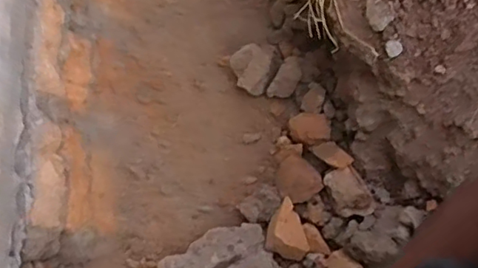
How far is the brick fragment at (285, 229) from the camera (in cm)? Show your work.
Opposite edges: (283, 198), (303, 258)
Real size ≈ 7.6 cm
Apparent size = sqrt((303 - 283)^2 + (258 - 198)^2) = 63 px
Focal length ≈ 560 px
Depth = focal length * real size / apparent size = 560 * 7.6 / 63 = 67.6 cm
